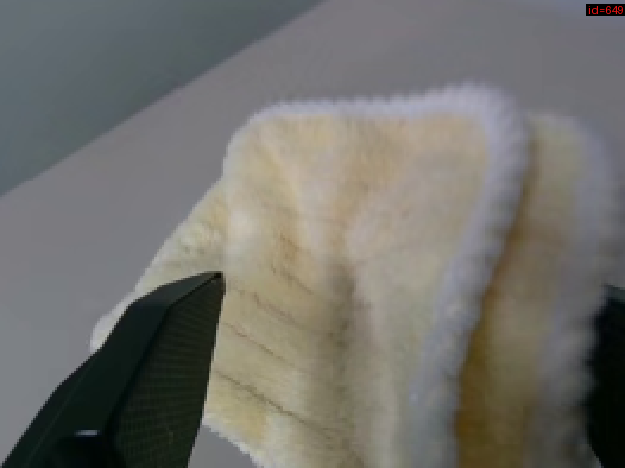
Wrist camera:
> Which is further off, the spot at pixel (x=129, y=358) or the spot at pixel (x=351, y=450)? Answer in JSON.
{"estimate": "spot at pixel (x=351, y=450)"}
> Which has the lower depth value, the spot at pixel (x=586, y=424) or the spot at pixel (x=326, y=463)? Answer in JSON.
{"estimate": "spot at pixel (x=586, y=424)"}
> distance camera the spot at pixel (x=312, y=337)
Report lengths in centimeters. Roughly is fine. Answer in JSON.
{"estimate_cm": 12}
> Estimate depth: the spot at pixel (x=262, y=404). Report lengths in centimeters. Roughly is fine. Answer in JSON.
{"estimate_cm": 12}
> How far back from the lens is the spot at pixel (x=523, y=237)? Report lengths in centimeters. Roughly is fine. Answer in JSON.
{"estimate_cm": 8}
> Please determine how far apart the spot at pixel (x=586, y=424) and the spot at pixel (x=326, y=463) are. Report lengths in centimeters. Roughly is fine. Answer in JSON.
{"estimate_cm": 5}
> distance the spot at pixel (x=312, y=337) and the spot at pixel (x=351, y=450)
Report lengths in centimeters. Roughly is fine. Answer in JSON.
{"estimate_cm": 3}
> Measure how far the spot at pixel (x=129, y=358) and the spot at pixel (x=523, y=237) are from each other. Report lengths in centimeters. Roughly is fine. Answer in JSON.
{"estimate_cm": 7}
